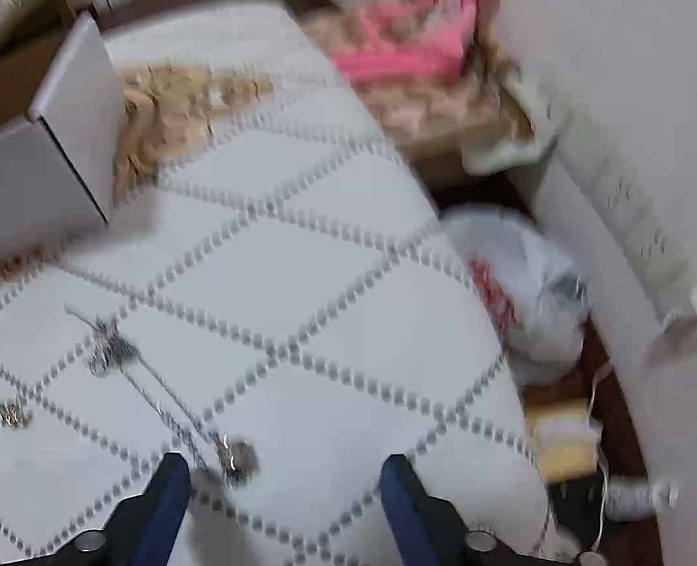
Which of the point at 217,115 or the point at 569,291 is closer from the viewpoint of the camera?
the point at 217,115

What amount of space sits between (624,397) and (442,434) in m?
0.58

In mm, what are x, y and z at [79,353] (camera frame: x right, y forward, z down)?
(-107, 134, 25)

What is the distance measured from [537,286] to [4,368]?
54.0cm

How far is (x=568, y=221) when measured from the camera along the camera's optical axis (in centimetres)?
60.0

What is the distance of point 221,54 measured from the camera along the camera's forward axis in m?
0.26

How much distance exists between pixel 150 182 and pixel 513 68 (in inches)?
25.66

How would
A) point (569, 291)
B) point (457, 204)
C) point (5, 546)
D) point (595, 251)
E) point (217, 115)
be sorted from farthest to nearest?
1. point (457, 204)
2. point (595, 251)
3. point (569, 291)
4. point (217, 115)
5. point (5, 546)

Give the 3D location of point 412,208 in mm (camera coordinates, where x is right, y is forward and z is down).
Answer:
(29, 179, -34)

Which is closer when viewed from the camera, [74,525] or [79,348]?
[74,525]

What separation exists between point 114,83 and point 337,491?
256 millimetres

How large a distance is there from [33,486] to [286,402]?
106 millimetres

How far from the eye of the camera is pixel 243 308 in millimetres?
148

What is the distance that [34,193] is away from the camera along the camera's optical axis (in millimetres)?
133

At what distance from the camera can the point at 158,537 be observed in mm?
70

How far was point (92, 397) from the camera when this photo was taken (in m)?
0.12

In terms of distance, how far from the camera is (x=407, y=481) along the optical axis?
0.09 metres

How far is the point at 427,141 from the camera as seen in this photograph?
1.849 ft

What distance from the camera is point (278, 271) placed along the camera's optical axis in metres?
0.16

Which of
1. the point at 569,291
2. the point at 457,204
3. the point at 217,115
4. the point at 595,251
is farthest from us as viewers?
the point at 457,204

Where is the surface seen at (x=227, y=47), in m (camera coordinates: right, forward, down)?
(-0.082, 0.264, -0.187)

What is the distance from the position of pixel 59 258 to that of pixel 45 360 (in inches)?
2.12

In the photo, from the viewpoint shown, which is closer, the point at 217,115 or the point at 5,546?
the point at 5,546
